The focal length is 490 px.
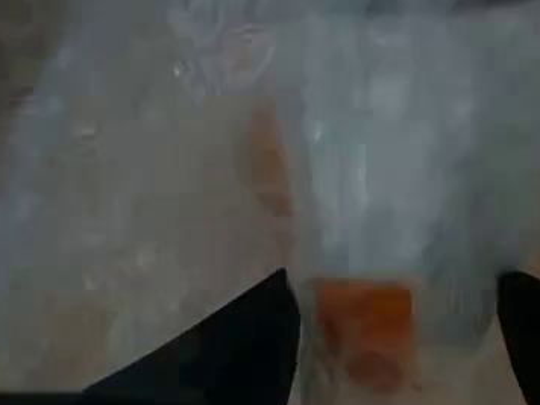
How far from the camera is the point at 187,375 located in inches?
2.49

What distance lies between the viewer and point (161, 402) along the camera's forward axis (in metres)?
0.05

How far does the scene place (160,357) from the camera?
0.07 meters

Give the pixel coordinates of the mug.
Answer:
(364, 316)

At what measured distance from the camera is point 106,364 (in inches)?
6.91

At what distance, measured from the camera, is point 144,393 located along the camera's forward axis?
59 mm

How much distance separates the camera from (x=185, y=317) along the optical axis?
0.542ft
